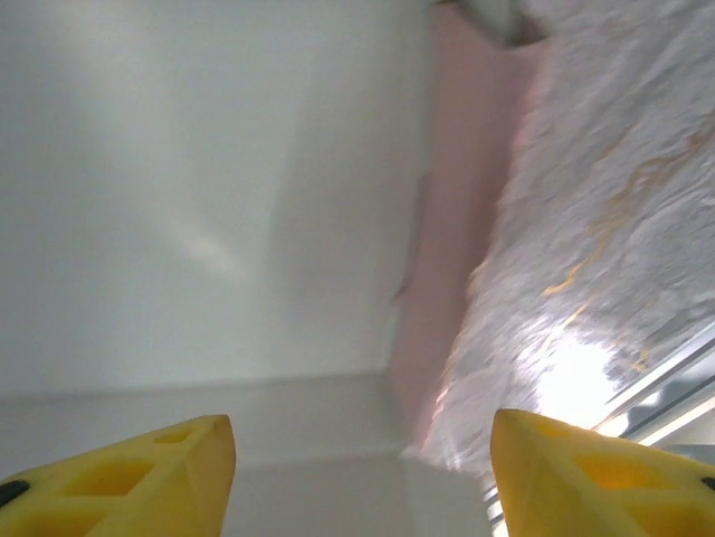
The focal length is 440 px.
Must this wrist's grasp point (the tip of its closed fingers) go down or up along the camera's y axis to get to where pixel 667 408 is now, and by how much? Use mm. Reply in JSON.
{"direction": "down", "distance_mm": 38}

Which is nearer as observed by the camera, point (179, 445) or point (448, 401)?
point (179, 445)

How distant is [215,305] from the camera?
0.135 meters

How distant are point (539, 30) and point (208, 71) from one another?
2.68 inches

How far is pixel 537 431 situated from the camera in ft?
0.258

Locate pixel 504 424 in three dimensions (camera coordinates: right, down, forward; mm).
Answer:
(29, 31, 87)

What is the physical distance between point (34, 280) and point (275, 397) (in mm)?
93

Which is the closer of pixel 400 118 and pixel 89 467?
pixel 89 467

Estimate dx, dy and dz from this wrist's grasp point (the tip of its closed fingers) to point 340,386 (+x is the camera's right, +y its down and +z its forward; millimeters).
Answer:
(-9, 12, 82)

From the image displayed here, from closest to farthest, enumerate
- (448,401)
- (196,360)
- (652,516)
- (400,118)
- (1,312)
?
(652,516), (400,118), (1,312), (196,360), (448,401)

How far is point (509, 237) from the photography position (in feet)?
0.422

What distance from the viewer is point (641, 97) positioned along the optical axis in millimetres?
102

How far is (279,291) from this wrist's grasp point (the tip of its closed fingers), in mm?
56

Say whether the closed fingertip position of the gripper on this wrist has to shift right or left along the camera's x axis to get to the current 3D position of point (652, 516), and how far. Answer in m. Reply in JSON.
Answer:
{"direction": "right", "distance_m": 0.039}

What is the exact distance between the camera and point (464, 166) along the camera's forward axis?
110 millimetres

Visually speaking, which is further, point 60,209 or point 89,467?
point 60,209

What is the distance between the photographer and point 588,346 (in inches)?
6.94

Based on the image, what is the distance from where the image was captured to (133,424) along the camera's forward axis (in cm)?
16.2

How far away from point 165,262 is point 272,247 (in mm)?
30

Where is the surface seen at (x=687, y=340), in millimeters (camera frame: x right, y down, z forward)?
(138, 30, 182)

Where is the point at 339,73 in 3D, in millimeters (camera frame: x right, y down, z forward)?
(-4, -41, 91)

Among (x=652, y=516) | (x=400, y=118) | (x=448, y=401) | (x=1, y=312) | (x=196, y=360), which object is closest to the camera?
(x=652, y=516)

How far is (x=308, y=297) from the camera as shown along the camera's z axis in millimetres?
137

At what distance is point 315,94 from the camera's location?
93mm

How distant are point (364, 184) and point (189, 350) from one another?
0.285 ft

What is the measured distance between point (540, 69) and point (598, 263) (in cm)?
7.3

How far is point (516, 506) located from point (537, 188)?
0.078m
